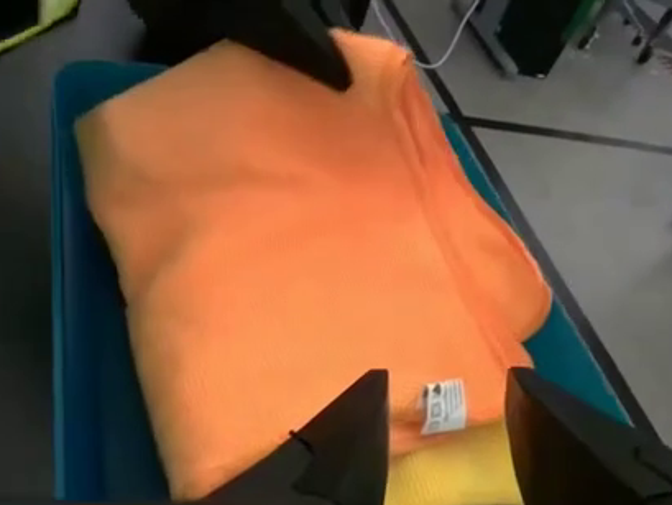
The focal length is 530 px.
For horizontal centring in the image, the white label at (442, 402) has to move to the left.
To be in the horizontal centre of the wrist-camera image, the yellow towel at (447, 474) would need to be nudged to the left.
